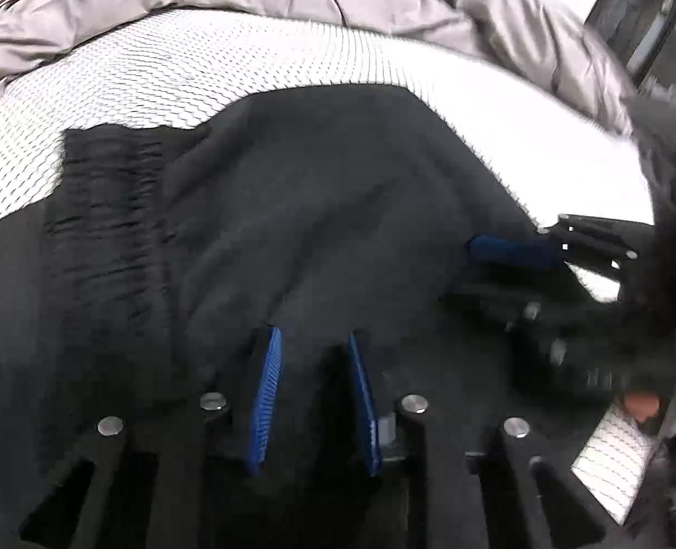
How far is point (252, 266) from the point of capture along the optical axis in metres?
0.173

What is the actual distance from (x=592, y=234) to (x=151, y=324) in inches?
9.38

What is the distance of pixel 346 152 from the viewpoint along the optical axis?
217 millimetres

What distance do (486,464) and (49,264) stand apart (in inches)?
8.20

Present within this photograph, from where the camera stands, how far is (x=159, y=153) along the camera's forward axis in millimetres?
189

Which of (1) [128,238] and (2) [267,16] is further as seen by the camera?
(2) [267,16]

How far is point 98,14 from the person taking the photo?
0.843ft

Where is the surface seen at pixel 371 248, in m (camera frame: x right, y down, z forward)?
(0.020, -0.015, 0.198)

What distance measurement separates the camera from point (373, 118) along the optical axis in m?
0.239

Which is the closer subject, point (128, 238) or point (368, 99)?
point (128, 238)

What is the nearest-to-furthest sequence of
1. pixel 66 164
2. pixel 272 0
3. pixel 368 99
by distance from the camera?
pixel 66 164, pixel 368 99, pixel 272 0

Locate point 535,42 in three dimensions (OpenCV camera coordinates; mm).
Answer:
(444, -489, 511)

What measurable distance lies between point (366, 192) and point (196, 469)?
18.5 centimetres

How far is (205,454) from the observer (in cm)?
6.6

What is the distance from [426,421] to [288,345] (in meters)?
0.086

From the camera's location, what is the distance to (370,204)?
0.209 metres

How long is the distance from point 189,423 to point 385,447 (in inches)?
1.94

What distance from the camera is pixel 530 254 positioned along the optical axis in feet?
0.574

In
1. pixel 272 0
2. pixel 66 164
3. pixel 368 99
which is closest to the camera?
pixel 66 164

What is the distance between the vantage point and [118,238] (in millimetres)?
155

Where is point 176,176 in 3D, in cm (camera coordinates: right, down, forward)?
(-9.8, -5.9, 18.5)

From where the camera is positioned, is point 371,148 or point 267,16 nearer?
point 371,148

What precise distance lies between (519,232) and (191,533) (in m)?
0.250
